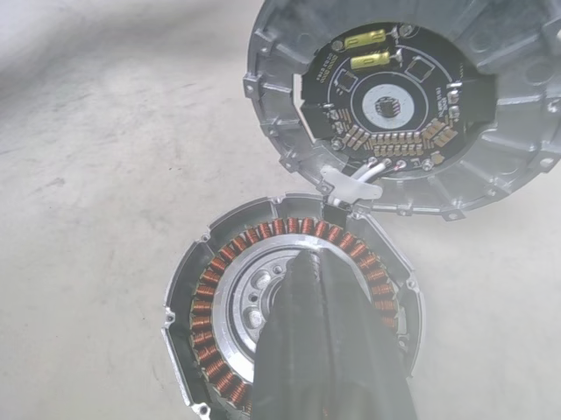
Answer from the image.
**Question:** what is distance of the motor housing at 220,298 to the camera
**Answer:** 12.7 centimetres

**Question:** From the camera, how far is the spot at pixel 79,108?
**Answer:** 24.3 centimetres

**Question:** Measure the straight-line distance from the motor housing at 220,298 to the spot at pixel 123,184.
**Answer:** 11.0 centimetres

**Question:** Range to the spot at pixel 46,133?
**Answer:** 23.1 centimetres

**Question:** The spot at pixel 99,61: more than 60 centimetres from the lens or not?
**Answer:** No

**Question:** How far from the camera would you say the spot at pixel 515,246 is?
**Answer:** 14.7 centimetres

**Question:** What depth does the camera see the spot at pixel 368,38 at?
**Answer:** 9.6 centimetres

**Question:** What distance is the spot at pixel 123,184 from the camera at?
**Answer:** 19.9 centimetres

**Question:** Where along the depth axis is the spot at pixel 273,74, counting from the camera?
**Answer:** 11.2 centimetres

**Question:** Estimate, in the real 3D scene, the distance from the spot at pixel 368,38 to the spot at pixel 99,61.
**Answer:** 25.2 centimetres

